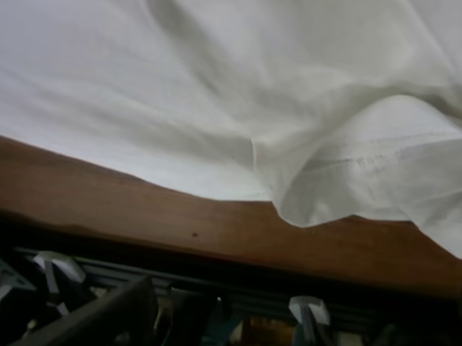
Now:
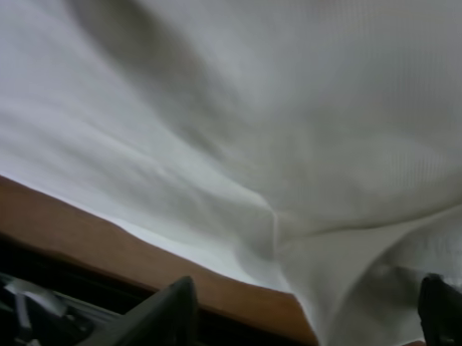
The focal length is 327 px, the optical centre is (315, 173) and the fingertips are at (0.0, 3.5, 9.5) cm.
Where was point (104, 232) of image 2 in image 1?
[120, 192]
